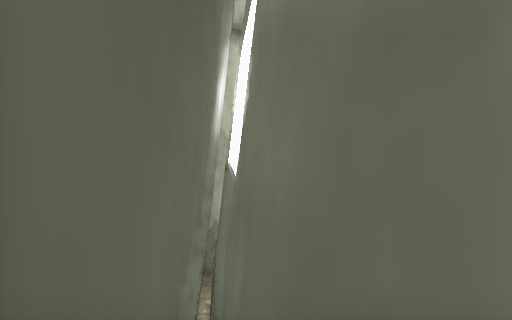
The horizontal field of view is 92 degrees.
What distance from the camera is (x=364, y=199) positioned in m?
0.106

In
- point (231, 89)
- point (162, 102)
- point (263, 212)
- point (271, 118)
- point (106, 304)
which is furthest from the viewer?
point (231, 89)

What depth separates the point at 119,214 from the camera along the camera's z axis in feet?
0.324

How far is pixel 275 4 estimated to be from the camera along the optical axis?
42.4 centimetres

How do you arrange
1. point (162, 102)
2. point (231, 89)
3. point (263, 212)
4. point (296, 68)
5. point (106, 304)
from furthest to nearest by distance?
point (231, 89) > point (263, 212) > point (296, 68) > point (162, 102) > point (106, 304)

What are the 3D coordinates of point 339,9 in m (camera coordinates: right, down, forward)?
(0.052, -0.095, 0.155)

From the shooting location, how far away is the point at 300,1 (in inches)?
10.03

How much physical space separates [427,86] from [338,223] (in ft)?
0.242

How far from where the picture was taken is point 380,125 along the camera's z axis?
101mm

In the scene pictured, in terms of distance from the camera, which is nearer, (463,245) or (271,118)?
(463,245)

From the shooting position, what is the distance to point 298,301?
6.54 inches

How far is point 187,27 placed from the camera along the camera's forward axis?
19.3 centimetres

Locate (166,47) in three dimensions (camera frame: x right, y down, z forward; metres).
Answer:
(-0.051, -0.064, 0.139)

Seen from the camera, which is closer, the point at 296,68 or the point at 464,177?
the point at 464,177

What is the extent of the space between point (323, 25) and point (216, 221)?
2727mm

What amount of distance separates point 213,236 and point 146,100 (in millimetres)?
2810

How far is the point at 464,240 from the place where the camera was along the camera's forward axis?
0.204ft

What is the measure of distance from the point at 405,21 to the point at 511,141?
0.062 m

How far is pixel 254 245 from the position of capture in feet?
1.167

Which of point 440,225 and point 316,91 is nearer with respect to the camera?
point 440,225

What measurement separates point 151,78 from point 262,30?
1.759 ft

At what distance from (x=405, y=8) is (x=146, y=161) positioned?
132 millimetres

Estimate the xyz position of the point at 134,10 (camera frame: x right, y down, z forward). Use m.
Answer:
(-0.045, -0.055, 0.090)
